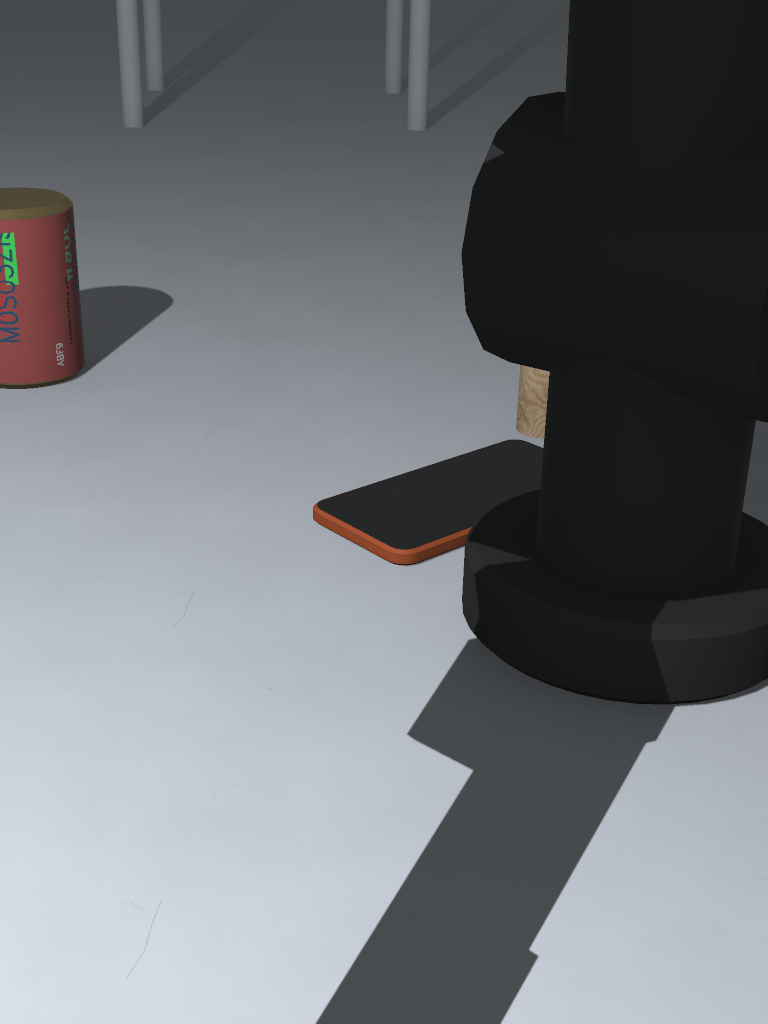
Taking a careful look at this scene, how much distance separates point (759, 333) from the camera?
43.3 cm

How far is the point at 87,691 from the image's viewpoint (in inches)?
19.85

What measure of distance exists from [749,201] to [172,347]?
53.2cm

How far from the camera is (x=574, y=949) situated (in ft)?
1.26

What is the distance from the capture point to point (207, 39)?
9.426 ft

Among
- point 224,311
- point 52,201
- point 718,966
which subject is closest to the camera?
point 718,966

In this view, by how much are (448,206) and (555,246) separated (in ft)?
2.93

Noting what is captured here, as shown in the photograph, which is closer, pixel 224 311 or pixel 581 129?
pixel 581 129

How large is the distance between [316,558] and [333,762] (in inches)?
6.30

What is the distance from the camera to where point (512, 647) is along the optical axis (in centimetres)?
51.8

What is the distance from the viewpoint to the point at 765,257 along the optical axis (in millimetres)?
425

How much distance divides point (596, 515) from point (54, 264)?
0.42 m

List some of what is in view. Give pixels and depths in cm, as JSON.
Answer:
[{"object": "phone", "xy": [432, 502], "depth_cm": 65.1}]

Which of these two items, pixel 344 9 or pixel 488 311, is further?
pixel 344 9

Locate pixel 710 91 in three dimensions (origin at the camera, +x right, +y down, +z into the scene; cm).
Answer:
(10.7, -13.8, 43.2)

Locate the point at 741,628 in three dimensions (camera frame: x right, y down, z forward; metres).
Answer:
(0.134, 0.044, 0.495)

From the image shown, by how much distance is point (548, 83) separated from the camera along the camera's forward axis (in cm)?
228.9

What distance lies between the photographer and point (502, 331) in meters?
0.50
